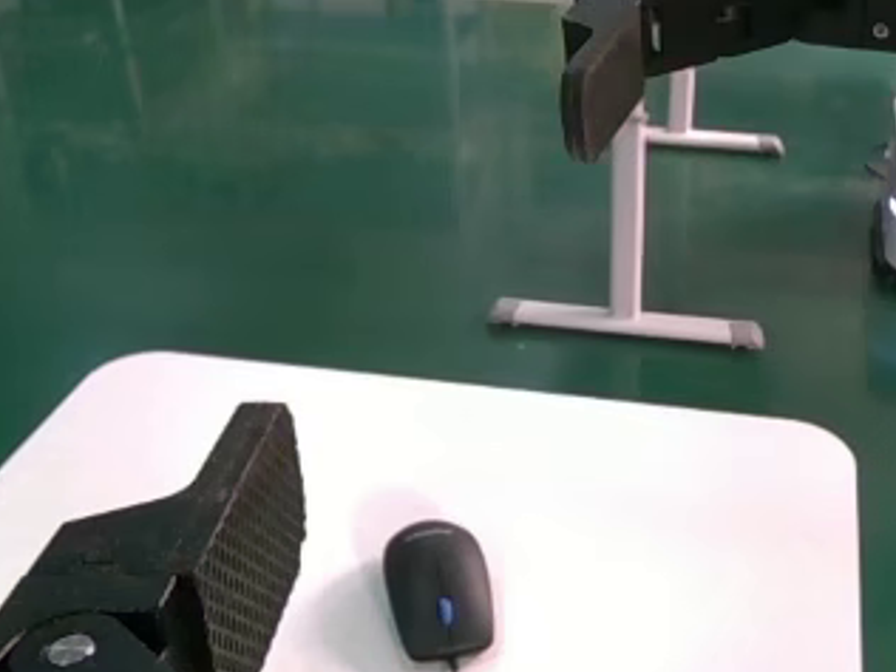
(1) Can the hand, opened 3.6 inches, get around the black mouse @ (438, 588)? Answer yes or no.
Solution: yes
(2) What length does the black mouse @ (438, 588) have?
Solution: I'd say 3.0 inches.
